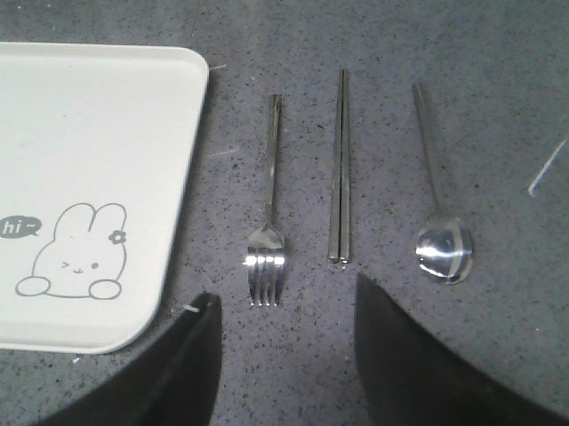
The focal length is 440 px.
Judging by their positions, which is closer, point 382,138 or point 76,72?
point 382,138

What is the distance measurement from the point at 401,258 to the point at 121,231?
190mm

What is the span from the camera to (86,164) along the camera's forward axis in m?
0.333

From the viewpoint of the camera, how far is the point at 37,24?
0.431 meters

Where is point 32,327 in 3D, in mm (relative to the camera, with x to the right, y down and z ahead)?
(-150, 75, 266)

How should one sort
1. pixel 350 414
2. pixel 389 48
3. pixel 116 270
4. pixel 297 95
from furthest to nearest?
pixel 389 48 > pixel 297 95 > pixel 116 270 > pixel 350 414

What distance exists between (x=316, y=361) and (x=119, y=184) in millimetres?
188

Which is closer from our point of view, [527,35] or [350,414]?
[350,414]

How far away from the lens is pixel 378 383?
0.311 ft

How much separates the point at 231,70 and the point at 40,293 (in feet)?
0.767

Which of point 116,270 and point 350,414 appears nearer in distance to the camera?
point 350,414

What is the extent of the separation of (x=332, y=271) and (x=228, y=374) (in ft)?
0.291

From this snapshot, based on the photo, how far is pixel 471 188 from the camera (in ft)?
1.039

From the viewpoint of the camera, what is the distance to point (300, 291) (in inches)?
10.90

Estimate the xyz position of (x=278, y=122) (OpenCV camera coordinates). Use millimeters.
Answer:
(-2, -66, 356)

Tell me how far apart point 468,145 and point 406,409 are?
0.301 m

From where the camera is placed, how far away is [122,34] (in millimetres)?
421

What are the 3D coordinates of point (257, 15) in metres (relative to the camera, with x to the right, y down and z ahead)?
(-0.024, -0.185, 0.434)

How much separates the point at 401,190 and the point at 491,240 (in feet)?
0.221

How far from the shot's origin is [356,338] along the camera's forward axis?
0.114 metres

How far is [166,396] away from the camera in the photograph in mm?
69

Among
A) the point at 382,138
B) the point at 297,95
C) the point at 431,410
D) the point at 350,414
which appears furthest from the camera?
the point at 297,95

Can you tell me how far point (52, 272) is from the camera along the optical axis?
0.936ft
